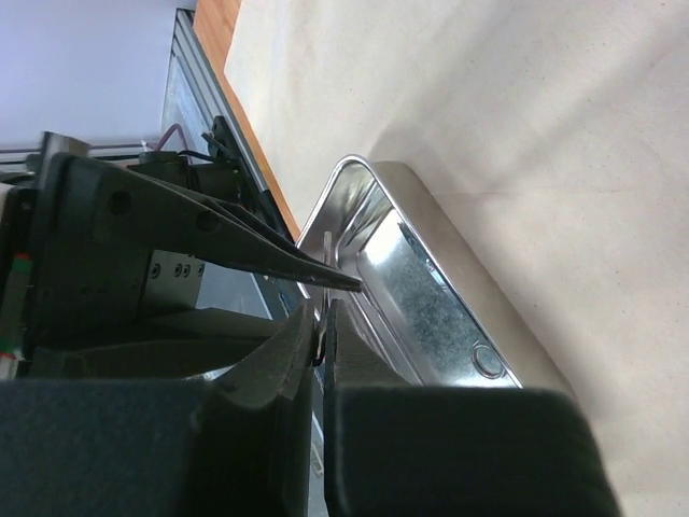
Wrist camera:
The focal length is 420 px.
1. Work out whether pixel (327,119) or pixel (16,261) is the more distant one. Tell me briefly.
Out of pixel (327,119) and pixel (16,261), the one further from the camera is pixel (327,119).
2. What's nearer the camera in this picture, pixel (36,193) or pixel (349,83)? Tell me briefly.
Out of pixel (36,193) and pixel (349,83), closest to the camera is pixel (36,193).
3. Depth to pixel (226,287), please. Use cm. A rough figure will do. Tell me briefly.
Seen from the camera, pixel (226,287) lies at a depth of 70 cm.
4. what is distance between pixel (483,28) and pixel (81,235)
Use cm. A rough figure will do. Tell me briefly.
The real-world distance between pixel (483,28) and pixel (81,235) is approximately 24 cm.
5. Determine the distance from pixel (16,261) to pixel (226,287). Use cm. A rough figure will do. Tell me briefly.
distance from pixel (16,261) to pixel (226,287) is roughly 59 cm
